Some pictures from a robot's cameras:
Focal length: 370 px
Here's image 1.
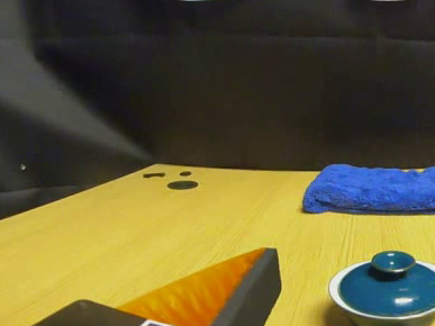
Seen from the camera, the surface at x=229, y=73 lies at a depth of sixty-one centimetres.
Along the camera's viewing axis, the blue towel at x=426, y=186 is forty-four centimetres out.
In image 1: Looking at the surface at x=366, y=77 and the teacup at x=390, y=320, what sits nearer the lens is the teacup at x=390, y=320.
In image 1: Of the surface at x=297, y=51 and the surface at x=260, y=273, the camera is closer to the surface at x=260, y=273.
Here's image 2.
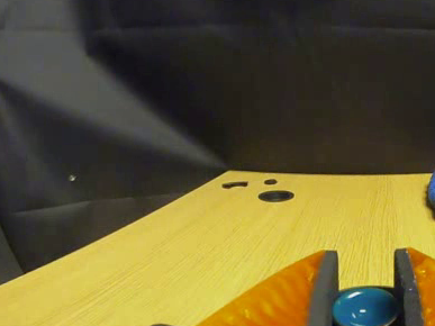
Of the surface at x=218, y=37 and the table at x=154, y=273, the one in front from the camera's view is the table at x=154, y=273.
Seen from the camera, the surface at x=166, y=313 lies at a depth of twenty-six centimetres.
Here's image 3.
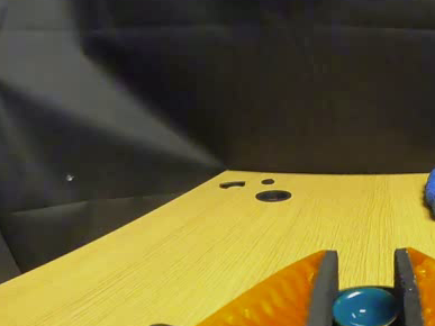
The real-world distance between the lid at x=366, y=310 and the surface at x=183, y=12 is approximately fifty-seven centimetres.
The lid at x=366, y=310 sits ten centimetres from the camera.
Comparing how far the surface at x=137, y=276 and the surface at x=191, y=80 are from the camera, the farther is the surface at x=191, y=80.
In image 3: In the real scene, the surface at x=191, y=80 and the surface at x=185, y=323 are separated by forty-six centimetres, point to point.
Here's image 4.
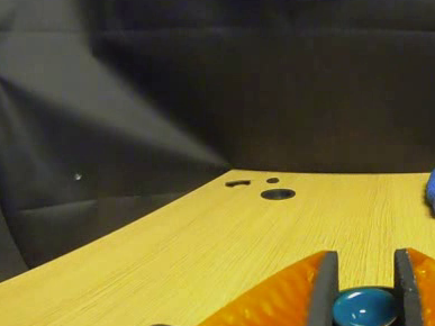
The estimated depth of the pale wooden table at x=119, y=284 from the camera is thirty-one centimetres.
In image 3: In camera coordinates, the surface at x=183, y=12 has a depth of fifty-five centimetres.
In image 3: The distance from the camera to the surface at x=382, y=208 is forty-four centimetres.
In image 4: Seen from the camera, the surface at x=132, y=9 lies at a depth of fifty-nine centimetres.
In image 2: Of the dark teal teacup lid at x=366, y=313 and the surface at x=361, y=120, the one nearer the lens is the dark teal teacup lid at x=366, y=313.
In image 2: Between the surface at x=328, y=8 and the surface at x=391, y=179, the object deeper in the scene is the surface at x=391, y=179.
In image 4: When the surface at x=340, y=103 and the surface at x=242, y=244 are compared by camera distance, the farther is the surface at x=340, y=103.
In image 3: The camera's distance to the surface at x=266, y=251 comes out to thirty-six centimetres.
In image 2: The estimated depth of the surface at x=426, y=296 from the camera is nine centimetres.
